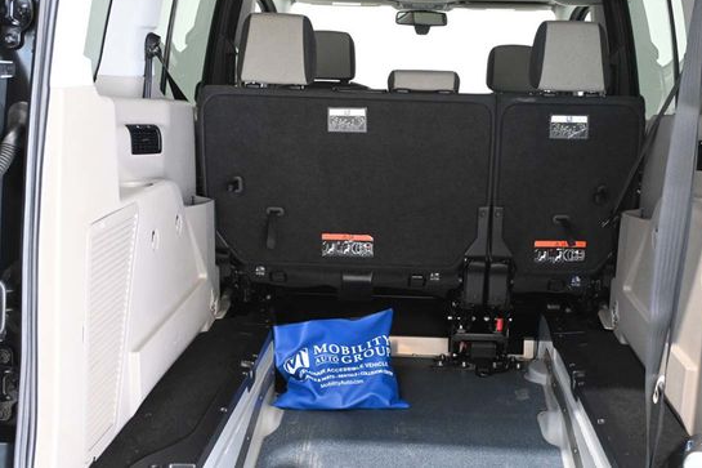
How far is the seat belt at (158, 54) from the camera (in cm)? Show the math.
Edge pixels: (150, 32), (150, 98)
Actual span: about 17.0 cm
Span in the image = 98 - 32 = 66 px
Focal length: about 890 px
Distance = focal length * actual span / span in the image = 890 * 17.0 / 66 = 229.2 cm
